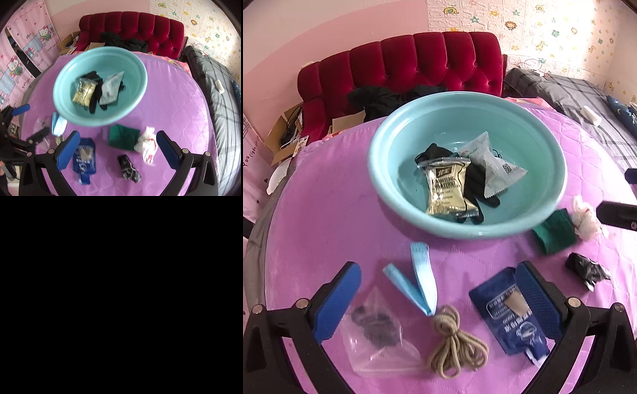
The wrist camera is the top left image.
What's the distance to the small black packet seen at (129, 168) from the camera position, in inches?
7.5 in
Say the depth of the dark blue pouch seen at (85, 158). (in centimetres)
21.3 cm
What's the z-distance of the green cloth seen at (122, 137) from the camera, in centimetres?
23.9 cm
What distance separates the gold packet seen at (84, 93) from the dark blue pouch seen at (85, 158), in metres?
0.189 m
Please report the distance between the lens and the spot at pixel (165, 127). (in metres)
0.244 m
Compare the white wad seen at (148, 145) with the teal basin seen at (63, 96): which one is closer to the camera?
The white wad
